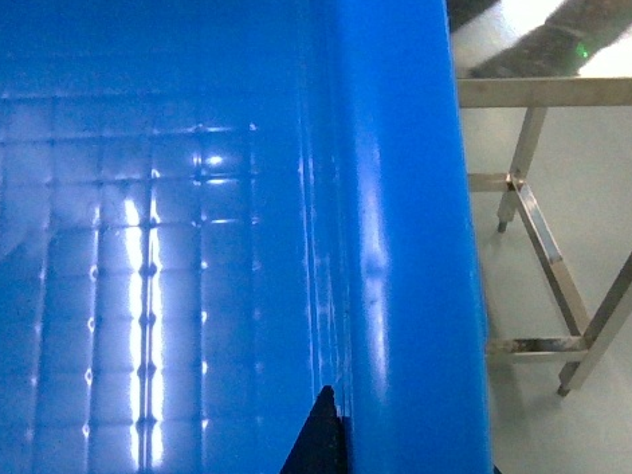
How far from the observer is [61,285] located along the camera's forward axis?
22.5 centimetres

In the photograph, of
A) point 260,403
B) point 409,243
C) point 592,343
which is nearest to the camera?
point 409,243

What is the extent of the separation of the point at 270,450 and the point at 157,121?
0.15m

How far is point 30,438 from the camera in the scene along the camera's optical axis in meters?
0.21

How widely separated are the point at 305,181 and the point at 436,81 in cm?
17.4

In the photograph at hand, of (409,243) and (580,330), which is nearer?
(409,243)

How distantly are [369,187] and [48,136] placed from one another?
0.22m

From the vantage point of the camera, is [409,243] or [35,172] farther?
[35,172]

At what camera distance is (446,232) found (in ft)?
0.22

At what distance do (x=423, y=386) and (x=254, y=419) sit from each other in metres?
0.16

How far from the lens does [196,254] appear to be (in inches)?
9.04

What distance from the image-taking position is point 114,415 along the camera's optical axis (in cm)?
20.9

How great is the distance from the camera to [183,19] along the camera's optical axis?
259mm

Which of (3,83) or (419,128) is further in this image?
(3,83)

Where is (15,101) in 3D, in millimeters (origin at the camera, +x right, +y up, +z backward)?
(-133, 60, -249)

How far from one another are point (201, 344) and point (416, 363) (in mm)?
167

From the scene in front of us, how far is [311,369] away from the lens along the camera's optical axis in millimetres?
219

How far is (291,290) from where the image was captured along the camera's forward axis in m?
0.23

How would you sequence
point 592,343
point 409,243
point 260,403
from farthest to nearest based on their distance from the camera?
point 592,343, point 260,403, point 409,243

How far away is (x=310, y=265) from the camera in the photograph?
234 millimetres

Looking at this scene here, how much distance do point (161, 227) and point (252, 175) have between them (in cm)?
4.5

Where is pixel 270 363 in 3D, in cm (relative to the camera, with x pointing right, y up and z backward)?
(-1.8, -5.1, -21.6)

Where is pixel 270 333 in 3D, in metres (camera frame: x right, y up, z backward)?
(-0.019, -0.040, -0.220)
